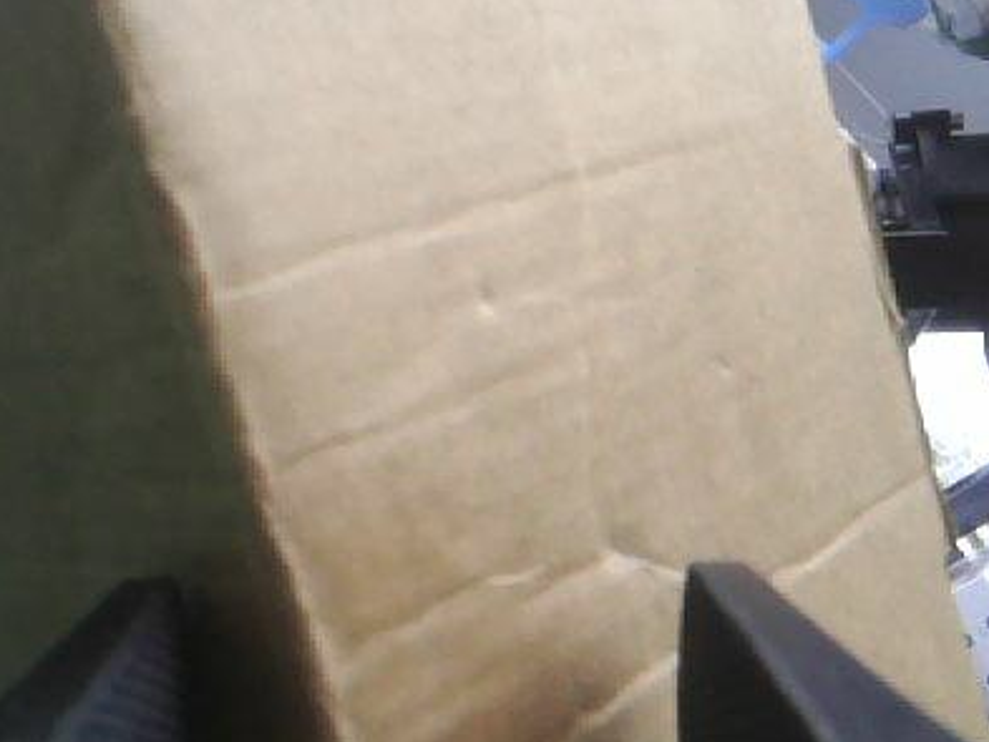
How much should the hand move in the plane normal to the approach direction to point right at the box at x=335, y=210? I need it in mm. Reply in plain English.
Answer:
Aligning the claw with the box at x=335, y=210 in the end effector's frame takes 9 mm to the left and 42 mm up.
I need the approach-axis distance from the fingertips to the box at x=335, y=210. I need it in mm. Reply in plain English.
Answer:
The along-axis distance from the fingertips to the box at x=335, y=210 works out to 9 mm.
